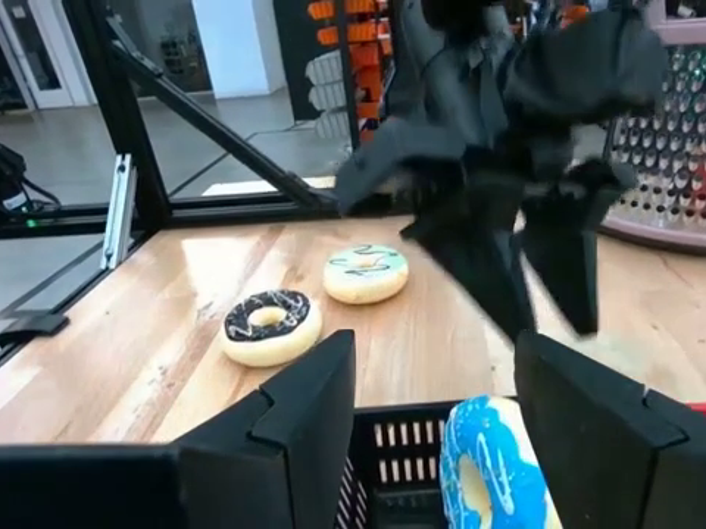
Q: How far forward is the metal grater at (690, 146), measured from the fingertips along where the gripper points?
A: That'd be 34.9 cm.
Q: How far ahead of the fingertips is the black basket at (390, 490), measured along the gripper's pointing direction?
A: Roughly 10.8 cm ahead of the tips.
Q: is the blue-iced donut at (494, 491) on the gripper's right side
A: Yes
Q: Approach-axis distance from fingertips to the blue-iced donut at (494, 491), please.
A: Roughly 5.5 cm ahead of the tips.
Q: To aim at the black basket at (390, 490), where should the TCP go, across and up or down?
A: 0.9 cm to the left and 15.4 cm down in the gripper's frame.
Q: How far laterally do the gripper fingers have to travel to be aligned with the metal grater at (690, 146)?
A: About 26.7 cm to the right, I think.
